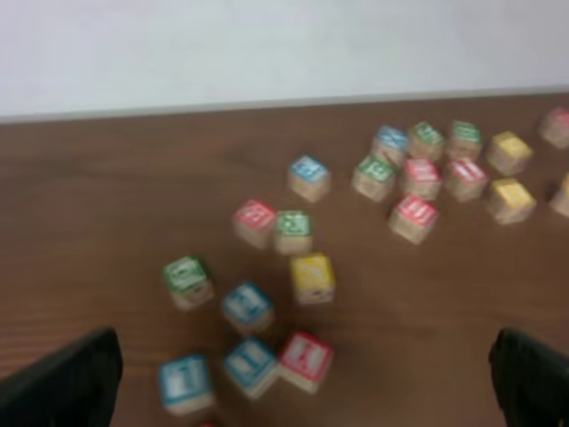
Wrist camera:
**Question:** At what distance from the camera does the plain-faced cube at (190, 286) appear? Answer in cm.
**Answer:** 32.8 centimeters

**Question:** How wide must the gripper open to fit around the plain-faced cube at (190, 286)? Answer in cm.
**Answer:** 3.2 centimeters

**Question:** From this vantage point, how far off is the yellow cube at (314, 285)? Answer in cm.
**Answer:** 33.3 centimeters

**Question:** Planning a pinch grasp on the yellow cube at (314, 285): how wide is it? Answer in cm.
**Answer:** 3.6 centimeters

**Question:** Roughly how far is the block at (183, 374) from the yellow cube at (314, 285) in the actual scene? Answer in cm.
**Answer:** 12.4 centimeters

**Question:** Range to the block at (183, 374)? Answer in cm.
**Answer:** 28.2 centimeters

